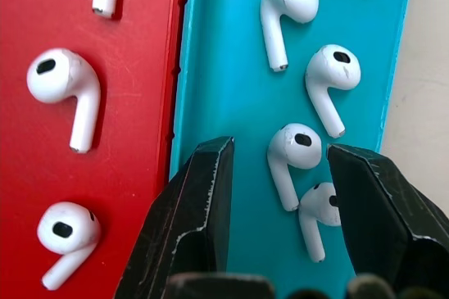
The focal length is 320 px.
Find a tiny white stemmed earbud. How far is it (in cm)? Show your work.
Pixel: (68, 230)
Edges: (39, 222), (82, 263)
Span in pixels = sqrt((82 - 39)**2 + (263 - 222)**2) = 59 px
True span ~ 1.9 cm
Distance = focal length * true span / span in pixels = 320 * 1.9 / 59 = 10.3 cm
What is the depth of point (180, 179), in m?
0.08
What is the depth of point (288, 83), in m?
0.11
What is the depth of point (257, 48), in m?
0.11
